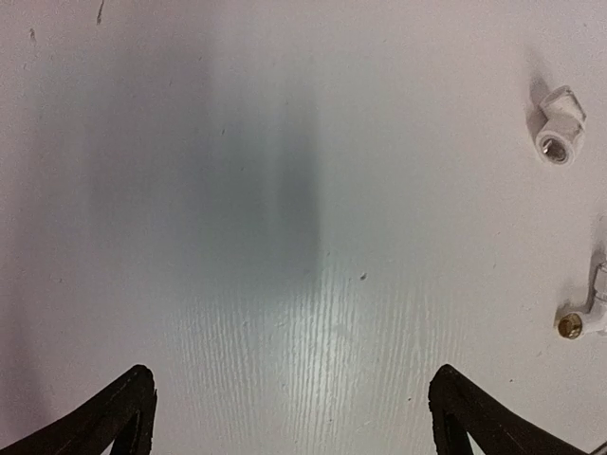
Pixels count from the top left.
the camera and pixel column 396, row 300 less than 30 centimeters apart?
Yes.
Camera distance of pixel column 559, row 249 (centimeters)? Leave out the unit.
22.2
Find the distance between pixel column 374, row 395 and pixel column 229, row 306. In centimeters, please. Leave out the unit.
12.4
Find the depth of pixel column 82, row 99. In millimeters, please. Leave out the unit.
174
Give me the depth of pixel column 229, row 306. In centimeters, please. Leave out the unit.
19.2
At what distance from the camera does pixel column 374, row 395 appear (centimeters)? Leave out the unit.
20.8
